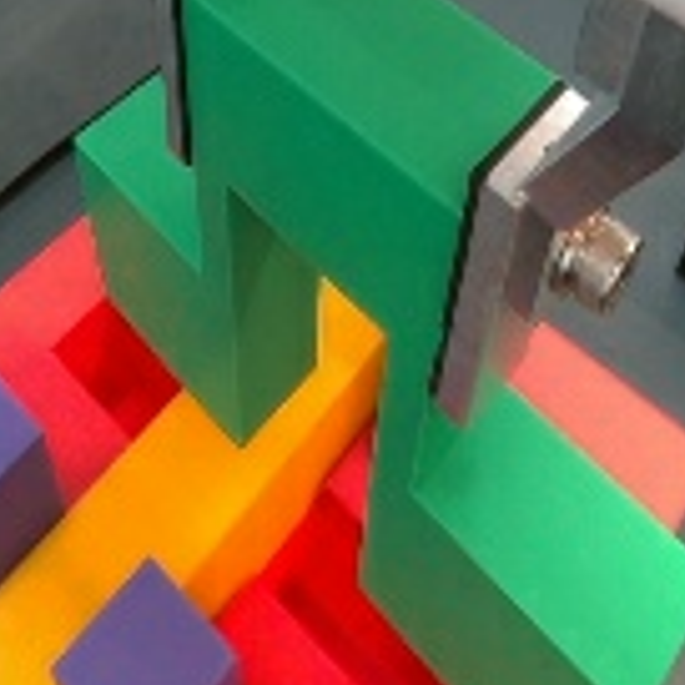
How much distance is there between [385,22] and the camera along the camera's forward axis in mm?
141

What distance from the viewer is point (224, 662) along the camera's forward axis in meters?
0.172

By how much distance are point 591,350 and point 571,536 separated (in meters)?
0.223

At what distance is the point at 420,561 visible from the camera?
0.173 m

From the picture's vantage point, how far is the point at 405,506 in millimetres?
168

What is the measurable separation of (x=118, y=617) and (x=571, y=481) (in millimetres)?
102

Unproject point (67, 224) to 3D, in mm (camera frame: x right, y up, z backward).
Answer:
(-139, 45, -393)

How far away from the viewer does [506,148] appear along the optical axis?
0.121 metres

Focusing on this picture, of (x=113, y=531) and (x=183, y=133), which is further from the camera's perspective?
(x=113, y=531)

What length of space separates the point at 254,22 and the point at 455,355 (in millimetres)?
56

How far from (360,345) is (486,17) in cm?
30.4

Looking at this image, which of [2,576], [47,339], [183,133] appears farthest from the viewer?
[47,339]

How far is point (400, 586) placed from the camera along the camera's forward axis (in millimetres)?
186

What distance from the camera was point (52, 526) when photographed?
0.222 m

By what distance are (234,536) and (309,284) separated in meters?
0.061

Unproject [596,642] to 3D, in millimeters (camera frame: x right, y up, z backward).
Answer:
(48, -42, -150)

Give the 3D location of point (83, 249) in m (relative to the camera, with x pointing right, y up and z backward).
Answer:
(-0.103, 0.028, -0.308)

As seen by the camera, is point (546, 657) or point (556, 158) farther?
point (546, 657)

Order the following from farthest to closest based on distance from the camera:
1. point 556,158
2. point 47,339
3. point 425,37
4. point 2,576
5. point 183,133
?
point 47,339, point 2,576, point 183,133, point 425,37, point 556,158

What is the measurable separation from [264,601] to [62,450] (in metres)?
0.081

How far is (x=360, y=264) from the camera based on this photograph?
14.2 cm

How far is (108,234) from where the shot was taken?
221 millimetres

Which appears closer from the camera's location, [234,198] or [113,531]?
[234,198]
